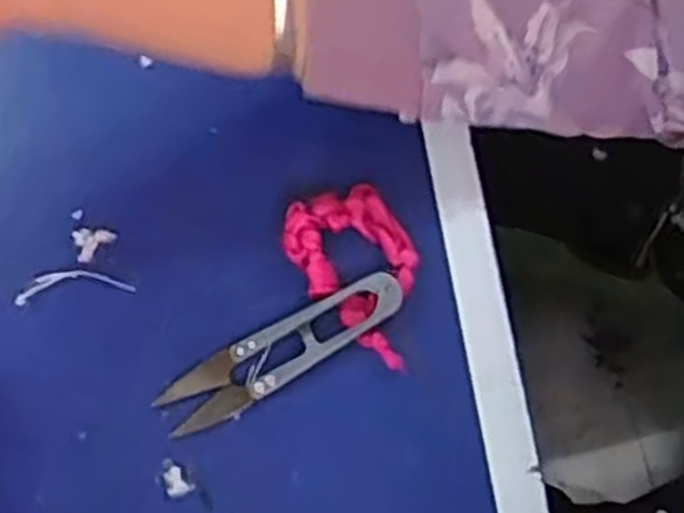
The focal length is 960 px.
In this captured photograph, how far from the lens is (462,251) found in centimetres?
38.5

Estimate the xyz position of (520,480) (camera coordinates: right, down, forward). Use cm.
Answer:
(6.8, 8.5, 36.3)

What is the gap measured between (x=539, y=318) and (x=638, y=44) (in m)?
0.580

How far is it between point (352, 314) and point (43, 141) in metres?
0.154

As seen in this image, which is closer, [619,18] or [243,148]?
[619,18]

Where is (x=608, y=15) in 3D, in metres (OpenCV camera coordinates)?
(0.096, -0.086, 0.342)

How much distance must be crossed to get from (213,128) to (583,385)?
0.599 metres

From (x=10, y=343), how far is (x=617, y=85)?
0.257m

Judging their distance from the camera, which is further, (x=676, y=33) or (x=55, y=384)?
(x=55, y=384)

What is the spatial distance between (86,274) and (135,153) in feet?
0.184

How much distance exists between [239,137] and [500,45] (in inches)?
4.65

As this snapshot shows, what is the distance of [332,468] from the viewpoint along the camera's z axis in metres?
0.367

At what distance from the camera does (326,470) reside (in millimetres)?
367

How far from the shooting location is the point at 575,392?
901 mm

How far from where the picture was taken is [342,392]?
1.216 ft

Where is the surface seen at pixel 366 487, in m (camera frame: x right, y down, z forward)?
(0.009, 0.088, 0.366)

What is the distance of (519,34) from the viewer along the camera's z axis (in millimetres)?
342

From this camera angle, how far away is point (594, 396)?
35.37 inches

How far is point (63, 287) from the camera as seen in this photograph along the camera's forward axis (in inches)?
15.31

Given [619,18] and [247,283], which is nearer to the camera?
[619,18]

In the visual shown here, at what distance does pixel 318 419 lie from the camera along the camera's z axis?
370 mm
